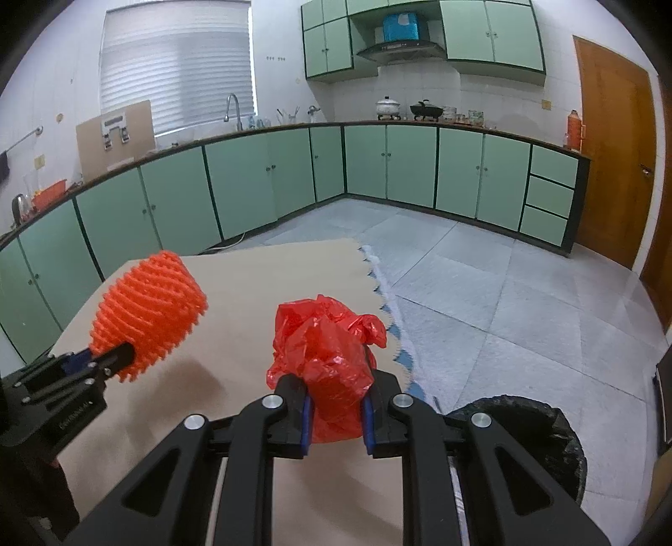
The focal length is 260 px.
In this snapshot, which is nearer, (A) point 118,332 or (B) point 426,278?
(A) point 118,332

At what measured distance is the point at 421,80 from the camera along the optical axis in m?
1.854

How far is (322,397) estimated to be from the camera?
0.281 feet

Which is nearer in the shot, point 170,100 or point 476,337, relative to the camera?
point 476,337

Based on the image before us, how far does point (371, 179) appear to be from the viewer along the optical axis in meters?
2.244

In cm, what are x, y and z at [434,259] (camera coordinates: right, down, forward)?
(57.0, -15.4, 141.7)

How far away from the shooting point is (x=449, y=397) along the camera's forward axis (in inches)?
27.79

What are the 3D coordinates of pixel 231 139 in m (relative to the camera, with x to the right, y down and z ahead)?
(-0.698, -0.975, 1.412)

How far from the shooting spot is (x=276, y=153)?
1.732m

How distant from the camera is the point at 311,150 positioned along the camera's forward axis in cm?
198.2

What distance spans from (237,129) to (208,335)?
7.166ft

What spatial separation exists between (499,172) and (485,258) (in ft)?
2.337

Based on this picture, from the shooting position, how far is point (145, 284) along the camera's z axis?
158 mm

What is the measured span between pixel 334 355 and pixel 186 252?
1.740 metres

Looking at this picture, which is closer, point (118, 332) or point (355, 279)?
point (118, 332)

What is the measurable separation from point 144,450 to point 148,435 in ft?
0.057

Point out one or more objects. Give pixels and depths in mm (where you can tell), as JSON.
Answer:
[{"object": "bin", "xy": [533, 441]}, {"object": "bag", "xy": [327, 349], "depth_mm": 91}]

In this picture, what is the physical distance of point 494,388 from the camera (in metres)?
0.698
